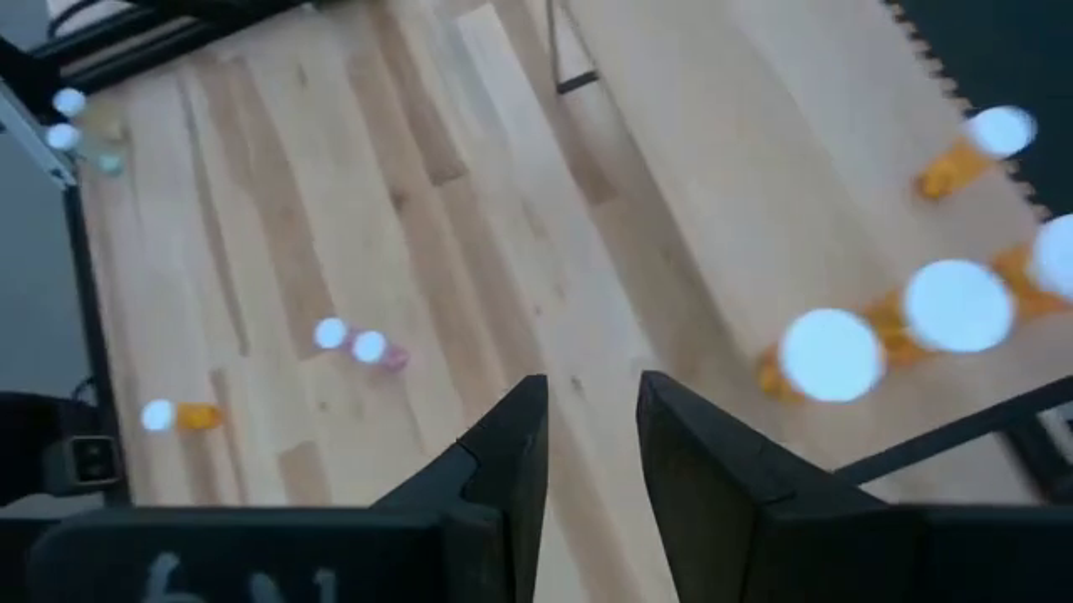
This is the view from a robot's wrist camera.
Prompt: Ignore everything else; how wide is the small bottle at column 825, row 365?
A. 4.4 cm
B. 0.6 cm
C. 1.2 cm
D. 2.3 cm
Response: A

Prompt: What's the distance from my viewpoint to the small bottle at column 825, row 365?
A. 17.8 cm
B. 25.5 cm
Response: B

